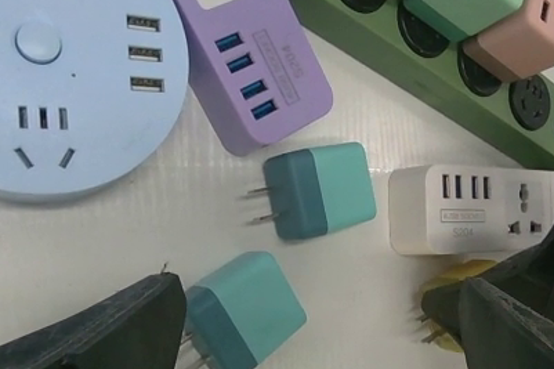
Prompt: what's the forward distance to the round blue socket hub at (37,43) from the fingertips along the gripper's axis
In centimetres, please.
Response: About 8.6 cm.

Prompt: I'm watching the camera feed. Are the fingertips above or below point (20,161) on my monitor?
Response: In the shot, the fingertips are below point (20,161).

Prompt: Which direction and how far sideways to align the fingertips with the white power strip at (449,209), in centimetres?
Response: My estimate is 6.3 cm right.

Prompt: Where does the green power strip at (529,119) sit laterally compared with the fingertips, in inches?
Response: Probably 4.7 in right.

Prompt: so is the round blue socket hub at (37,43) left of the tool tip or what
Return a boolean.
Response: true

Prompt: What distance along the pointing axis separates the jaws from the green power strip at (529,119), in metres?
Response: I'd say 0.176 m.

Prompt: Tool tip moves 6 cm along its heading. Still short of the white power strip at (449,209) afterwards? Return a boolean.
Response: true

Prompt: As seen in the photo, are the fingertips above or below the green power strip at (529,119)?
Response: The fingertips appear below the green power strip at (529,119) in the photo.

